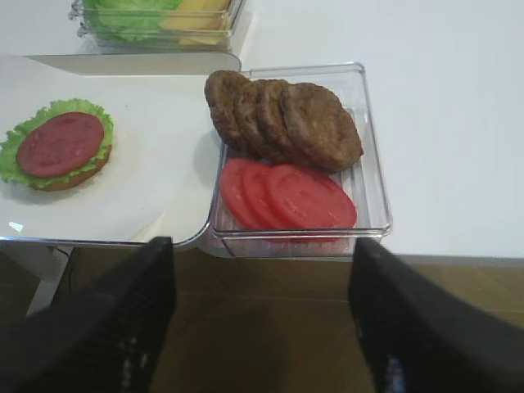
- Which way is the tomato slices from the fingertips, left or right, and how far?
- right 0.8 inches
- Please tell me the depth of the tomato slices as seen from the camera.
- 12.4 inches
